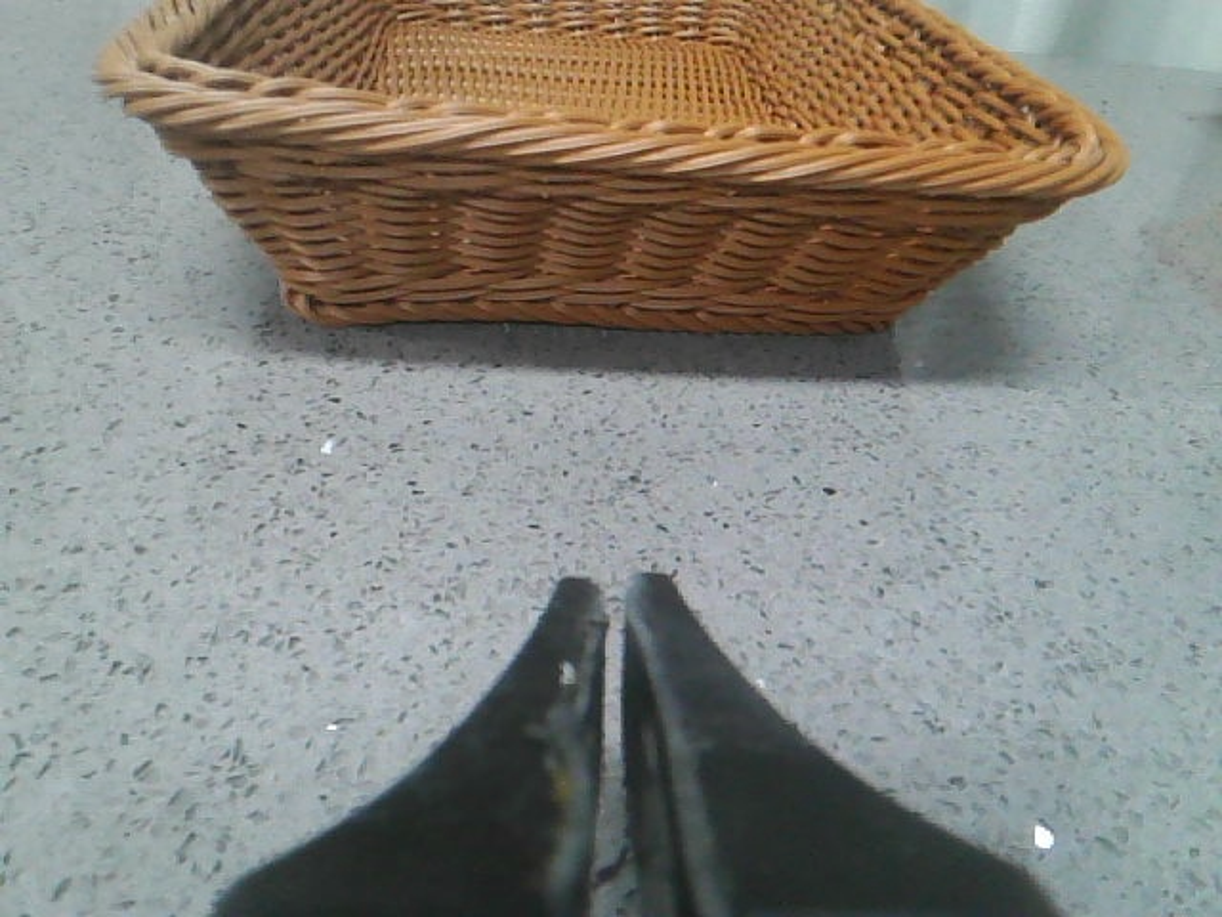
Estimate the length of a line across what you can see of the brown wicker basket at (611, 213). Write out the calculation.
Physical size ~ 21.2 cm
Edge pixels: (195, 167), (1125, 167)
Apparent size = 1125 - 195 = 930 px
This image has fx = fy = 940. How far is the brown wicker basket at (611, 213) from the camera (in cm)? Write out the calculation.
Depth = focal length * physical size / apparent size = 940 * 21.2 / 930 = 21.4 cm
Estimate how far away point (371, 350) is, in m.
0.241
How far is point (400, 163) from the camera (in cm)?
19.8
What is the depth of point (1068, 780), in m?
0.159
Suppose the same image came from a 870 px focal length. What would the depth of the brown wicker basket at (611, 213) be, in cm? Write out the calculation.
Depth = focal length * physical size / apparent size = 870 * 21.2 / 930 = 19.8 cm
